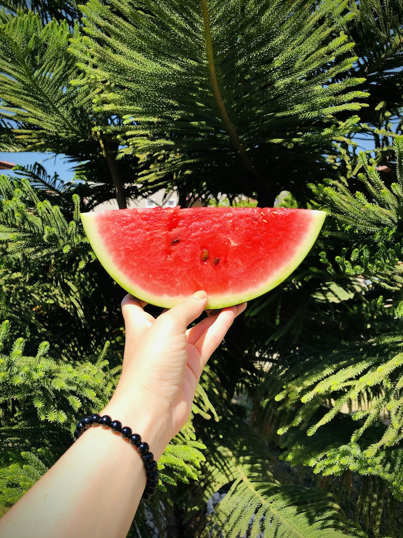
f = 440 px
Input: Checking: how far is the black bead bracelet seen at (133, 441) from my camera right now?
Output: 0.30 metres
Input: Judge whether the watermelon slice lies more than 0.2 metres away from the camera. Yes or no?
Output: yes
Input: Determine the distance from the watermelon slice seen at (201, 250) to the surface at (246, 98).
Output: 0.17 metres
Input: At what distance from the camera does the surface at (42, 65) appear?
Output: 0.51 metres
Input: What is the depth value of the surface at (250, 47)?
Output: 0.41 metres
